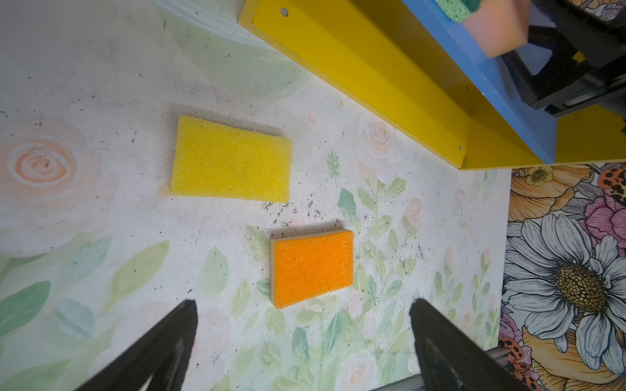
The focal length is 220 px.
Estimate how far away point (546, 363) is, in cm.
58.0
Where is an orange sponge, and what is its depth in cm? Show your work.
Location: (311, 261)
Edge pixels: (307, 235), (316, 296)
Size in the image = √((316 - 307)² + (296 - 235)²) = 62 px
Actual size ≈ 7.1 cm
Depth = focal length · actual size / size in the image = 220 · 7.1 / 62 = 25.2 cm
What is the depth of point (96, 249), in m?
0.181
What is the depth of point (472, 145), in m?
0.472
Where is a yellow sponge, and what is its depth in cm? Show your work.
Location: (229, 162)
Edge pixels: (174, 154), (290, 167)
Size in the image = √((290 - 174)² + (167 - 154)²) = 117 px
Actual size ≈ 11.3 cm
Depth = focal length · actual size / size in the image = 220 · 11.3 / 117 = 21.2 cm
